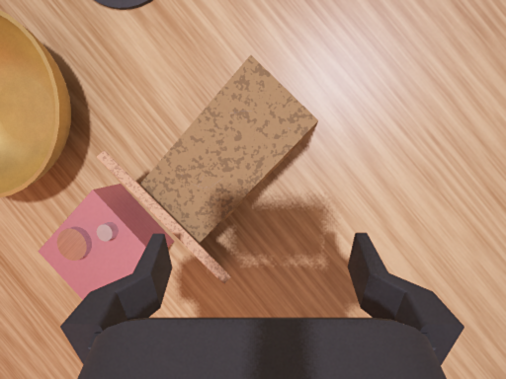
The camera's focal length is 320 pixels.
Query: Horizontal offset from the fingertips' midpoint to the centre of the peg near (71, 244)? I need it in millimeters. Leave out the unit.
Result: 150
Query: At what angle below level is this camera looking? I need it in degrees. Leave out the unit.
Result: 77
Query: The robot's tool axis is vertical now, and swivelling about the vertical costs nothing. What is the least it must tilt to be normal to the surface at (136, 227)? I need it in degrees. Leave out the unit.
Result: 90
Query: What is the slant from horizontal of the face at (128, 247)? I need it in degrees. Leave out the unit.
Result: 0
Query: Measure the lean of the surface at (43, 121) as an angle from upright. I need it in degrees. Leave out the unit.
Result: 90
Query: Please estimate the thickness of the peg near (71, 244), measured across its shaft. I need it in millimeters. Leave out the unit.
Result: 24
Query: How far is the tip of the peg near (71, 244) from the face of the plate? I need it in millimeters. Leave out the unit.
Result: 6
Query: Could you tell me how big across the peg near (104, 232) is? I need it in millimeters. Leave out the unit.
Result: 12
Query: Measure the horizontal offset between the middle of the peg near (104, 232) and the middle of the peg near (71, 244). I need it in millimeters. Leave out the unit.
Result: 30
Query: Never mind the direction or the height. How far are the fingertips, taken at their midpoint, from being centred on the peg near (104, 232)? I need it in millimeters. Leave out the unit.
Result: 120
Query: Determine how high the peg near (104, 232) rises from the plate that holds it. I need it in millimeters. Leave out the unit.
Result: 7
